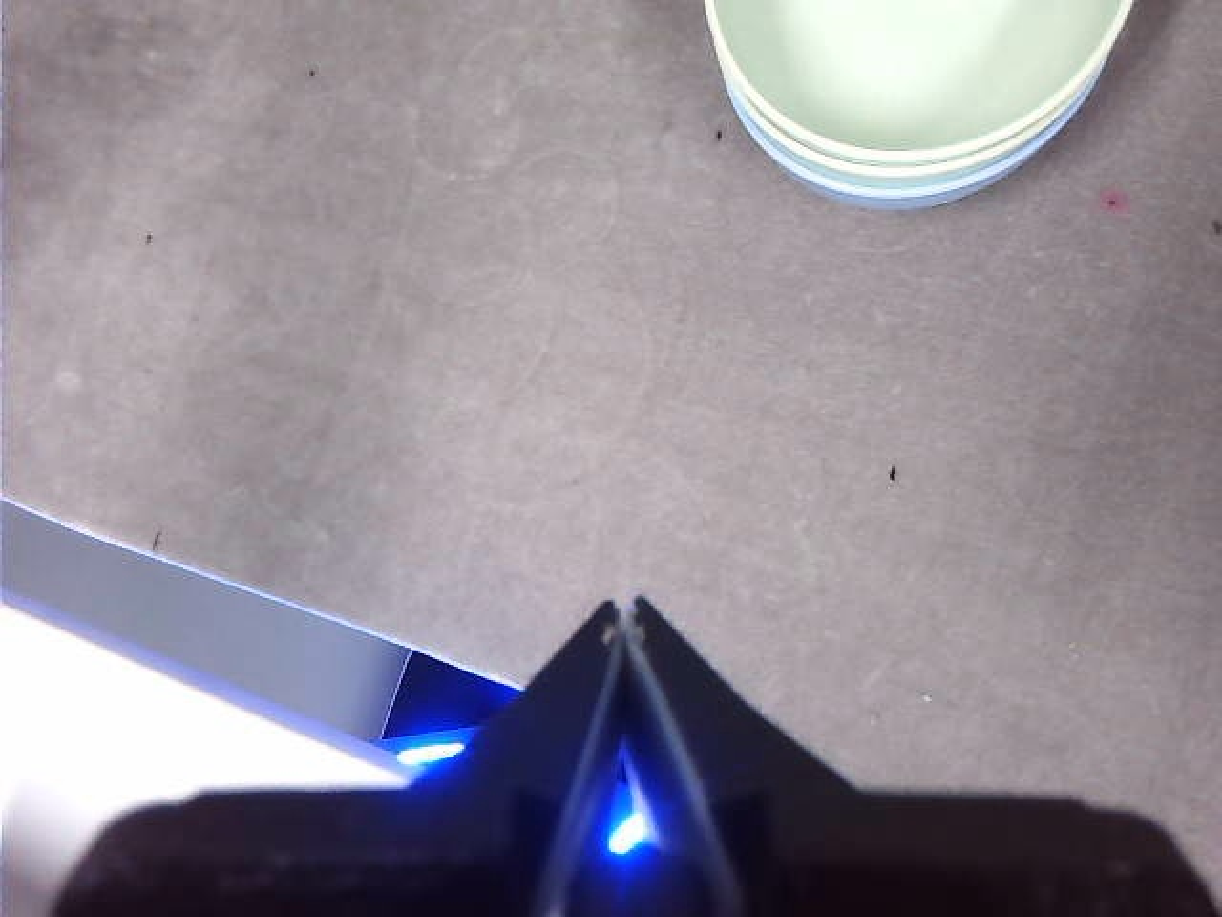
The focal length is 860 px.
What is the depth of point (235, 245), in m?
0.439
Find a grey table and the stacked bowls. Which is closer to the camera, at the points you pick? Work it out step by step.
Grey table: at (480, 344), depth ≈ 39.7 cm
Stacked bowls: at (917, 98), depth ≈ 35.7 cm
Comparison: 35.7 < 39.7
Closer: stacked bowls
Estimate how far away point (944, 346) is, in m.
0.345
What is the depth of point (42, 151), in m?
0.483
